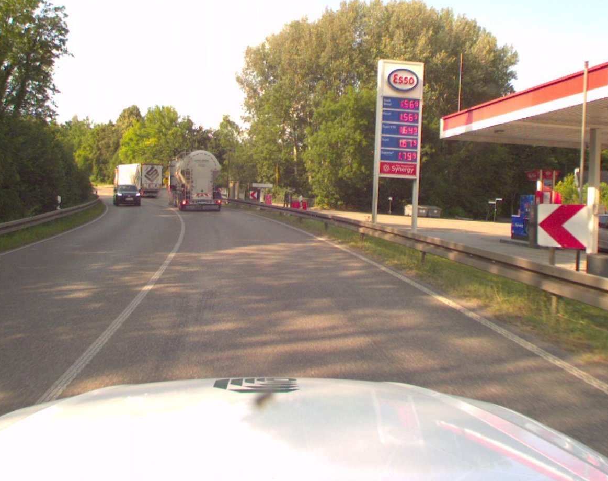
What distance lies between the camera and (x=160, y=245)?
13.5 meters

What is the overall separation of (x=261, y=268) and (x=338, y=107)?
179 feet

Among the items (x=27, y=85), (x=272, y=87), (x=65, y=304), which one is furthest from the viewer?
(x=272, y=87)

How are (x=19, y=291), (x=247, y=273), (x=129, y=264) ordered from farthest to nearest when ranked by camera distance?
(x=129, y=264) > (x=247, y=273) > (x=19, y=291)

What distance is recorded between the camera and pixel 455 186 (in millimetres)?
75370

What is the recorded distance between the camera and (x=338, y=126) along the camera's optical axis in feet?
199

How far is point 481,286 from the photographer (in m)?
8.08

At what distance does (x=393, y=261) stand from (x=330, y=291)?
3240mm

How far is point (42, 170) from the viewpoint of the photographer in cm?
2057

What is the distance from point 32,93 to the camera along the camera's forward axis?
42.6 meters

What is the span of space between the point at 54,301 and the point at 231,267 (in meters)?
3.70

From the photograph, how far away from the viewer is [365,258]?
36.6ft

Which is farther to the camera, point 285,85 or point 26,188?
point 285,85

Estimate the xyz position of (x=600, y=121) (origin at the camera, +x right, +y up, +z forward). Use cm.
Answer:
(1039, 424, 1896)

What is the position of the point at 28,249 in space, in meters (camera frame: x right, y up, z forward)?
(-7.25, -0.25, 12.63)

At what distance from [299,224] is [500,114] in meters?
8.50

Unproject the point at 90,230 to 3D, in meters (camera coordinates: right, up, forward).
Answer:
(-7.87, 0.33, 17.87)

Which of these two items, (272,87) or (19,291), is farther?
(272,87)

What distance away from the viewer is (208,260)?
10.7 meters

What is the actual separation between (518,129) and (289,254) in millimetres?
14234

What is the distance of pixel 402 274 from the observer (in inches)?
362

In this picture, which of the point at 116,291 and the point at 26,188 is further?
the point at 26,188

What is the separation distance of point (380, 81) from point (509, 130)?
619 cm
